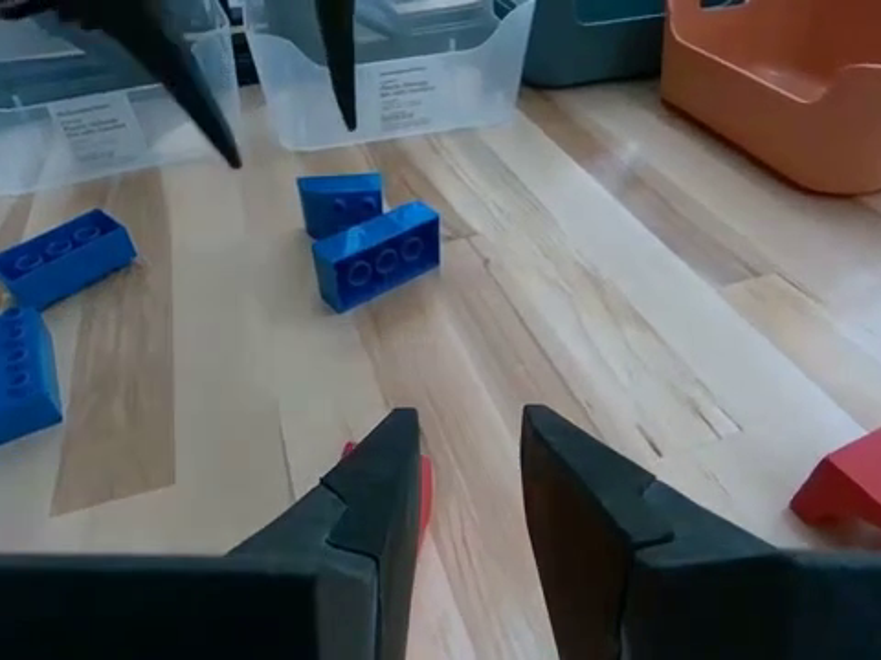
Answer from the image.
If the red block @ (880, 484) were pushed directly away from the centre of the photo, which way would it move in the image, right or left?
Right

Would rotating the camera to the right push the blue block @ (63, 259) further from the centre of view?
Yes

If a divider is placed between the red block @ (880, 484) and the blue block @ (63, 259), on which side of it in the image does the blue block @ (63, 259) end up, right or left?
Left

